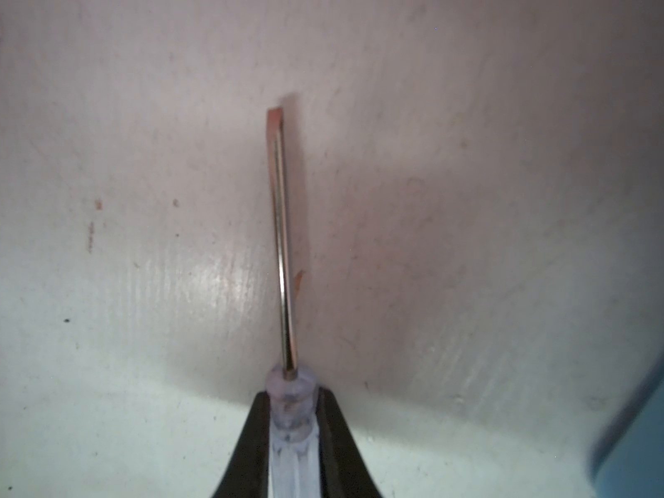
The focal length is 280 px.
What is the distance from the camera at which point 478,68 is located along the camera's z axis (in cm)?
7.0

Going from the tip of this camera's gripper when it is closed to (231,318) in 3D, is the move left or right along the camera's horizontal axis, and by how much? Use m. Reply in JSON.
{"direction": "left", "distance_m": 0.018}

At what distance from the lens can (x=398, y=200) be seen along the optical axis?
0.257ft

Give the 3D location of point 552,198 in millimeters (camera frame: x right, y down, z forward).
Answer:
(54, -12, 79)

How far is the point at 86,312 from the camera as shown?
0.284 ft

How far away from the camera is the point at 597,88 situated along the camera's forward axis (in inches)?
2.85

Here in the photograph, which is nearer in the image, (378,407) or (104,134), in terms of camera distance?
(104,134)

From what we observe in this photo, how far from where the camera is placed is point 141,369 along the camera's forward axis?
0.307 feet

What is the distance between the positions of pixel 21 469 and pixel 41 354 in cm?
7.1

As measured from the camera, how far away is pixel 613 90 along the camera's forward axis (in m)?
0.073

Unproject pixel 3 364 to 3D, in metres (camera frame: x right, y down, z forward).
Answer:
(-0.132, 0.044, 0.093)

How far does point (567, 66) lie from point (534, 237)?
37mm

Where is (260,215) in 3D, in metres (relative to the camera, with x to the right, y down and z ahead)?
(-0.021, -0.009, 0.078)

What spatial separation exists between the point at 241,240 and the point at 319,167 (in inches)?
1.19

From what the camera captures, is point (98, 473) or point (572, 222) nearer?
point (572, 222)

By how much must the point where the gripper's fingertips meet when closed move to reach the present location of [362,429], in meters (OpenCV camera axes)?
(0.026, 0.010, 0.008)

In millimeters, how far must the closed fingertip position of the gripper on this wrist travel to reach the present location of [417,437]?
46

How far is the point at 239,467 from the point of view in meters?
0.061

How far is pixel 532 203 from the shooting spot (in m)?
0.079

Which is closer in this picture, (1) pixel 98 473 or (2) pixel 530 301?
(2) pixel 530 301

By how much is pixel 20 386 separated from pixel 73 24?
12.8 centimetres

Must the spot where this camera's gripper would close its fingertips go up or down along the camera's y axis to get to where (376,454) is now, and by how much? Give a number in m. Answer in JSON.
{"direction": "down", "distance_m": 0.019}

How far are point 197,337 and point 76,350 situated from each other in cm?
5.0

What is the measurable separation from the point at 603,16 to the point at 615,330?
0.239 ft

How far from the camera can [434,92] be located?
71 millimetres
